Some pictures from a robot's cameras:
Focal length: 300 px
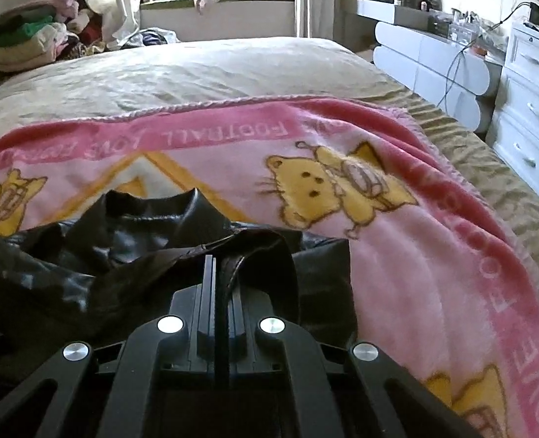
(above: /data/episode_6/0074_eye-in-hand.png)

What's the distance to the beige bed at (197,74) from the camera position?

85.9 cm

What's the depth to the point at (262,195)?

40.1 cm

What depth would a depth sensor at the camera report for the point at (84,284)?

23.8 cm

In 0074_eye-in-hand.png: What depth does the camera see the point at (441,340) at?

23.6 cm

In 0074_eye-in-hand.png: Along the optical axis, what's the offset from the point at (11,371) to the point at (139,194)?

23.8 cm

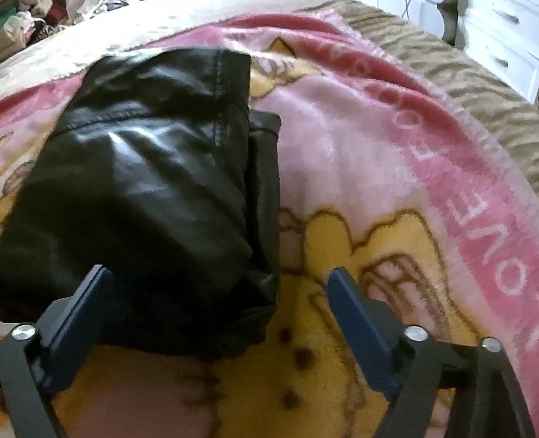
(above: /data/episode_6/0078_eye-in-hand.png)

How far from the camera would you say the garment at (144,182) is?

15.6 cm

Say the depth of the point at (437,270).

19.8 cm

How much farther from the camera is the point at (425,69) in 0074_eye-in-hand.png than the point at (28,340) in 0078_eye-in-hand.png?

135.6 cm

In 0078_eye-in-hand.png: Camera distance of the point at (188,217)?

14.3 cm

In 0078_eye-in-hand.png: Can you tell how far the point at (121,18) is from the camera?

95.8 cm

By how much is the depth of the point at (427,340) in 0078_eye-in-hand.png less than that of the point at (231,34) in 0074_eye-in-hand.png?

222.4 cm

